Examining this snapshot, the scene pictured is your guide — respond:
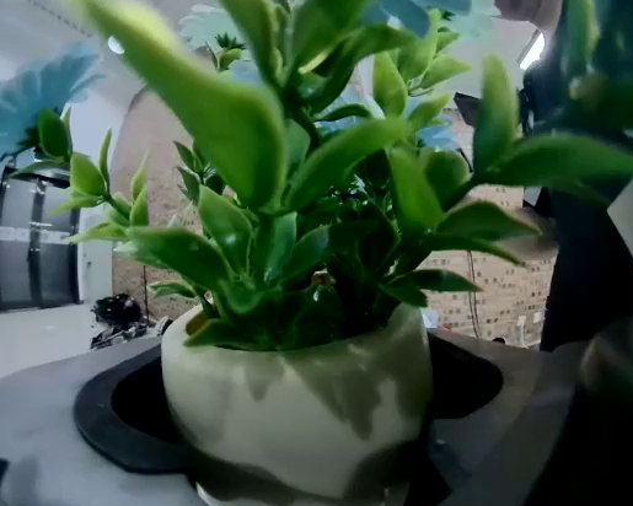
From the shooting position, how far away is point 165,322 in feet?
5.181

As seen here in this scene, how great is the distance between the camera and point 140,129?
2294 mm

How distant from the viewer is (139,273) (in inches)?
84.40

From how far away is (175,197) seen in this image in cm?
198.5

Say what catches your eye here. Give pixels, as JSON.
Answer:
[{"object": "flower pot", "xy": [295, 404]}]

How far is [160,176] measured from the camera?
2068mm

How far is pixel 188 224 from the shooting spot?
6.306 feet
